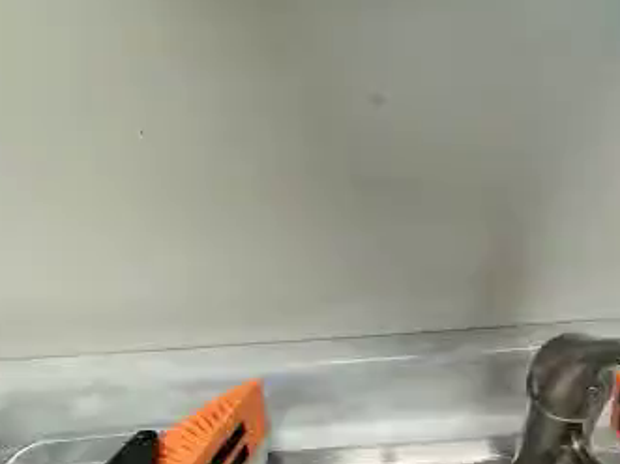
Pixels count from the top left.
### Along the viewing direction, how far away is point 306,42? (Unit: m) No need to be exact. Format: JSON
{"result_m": 0.25}

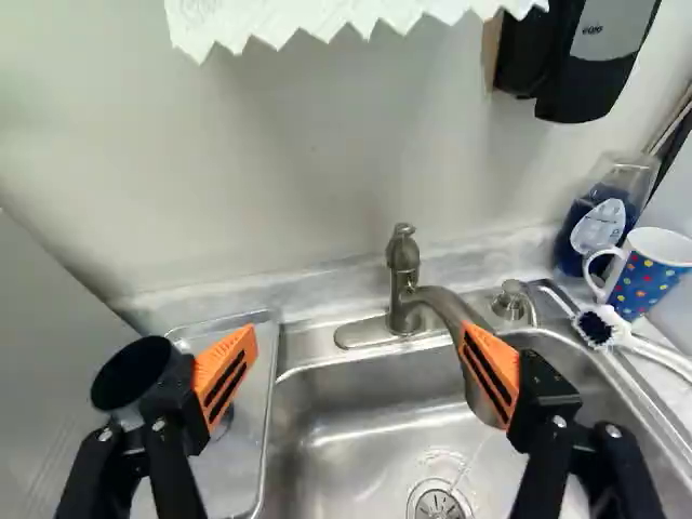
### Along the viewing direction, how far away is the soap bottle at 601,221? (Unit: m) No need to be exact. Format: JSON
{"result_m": 0.40}

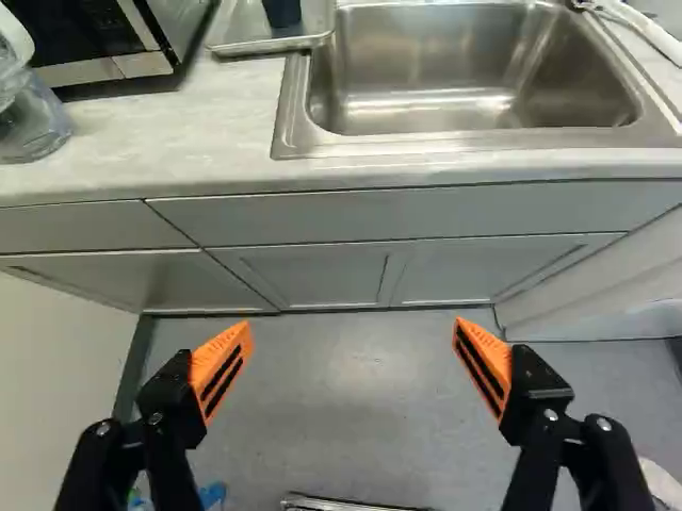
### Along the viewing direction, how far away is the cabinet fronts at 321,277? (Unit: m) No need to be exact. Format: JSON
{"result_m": 0.73}

